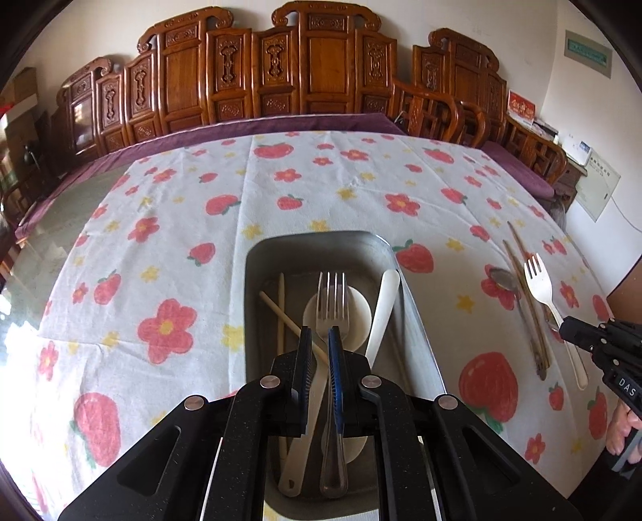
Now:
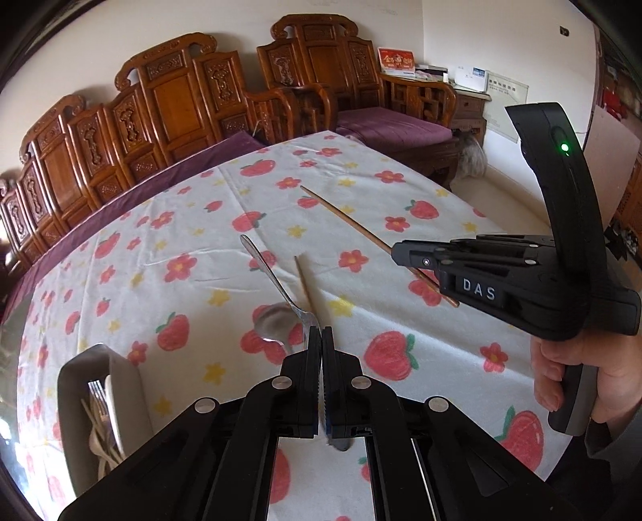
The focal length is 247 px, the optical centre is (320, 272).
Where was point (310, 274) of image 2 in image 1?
[512, 257]
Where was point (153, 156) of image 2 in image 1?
[289, 99]
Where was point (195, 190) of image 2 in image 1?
[383, 146]
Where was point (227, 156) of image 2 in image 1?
[372, 130]
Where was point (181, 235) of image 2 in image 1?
[391, 177]
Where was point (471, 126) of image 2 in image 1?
[564, 192]
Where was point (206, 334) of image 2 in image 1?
[451, 269]
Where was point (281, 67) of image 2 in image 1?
[429, 72]
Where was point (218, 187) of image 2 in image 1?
[408, 154]
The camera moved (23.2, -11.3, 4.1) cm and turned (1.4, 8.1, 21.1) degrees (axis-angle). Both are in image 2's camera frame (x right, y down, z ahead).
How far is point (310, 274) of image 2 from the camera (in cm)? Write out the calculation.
Match in image 1: (512, 257)
Lens distortion: too large to triangulate
Estimated depth ≈ 28.5 cm
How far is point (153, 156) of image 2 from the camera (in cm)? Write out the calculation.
Match in image 1: (289, 99)
Lens distortion: too large to triangulate
Estimated depth ≈ 86.8 cm
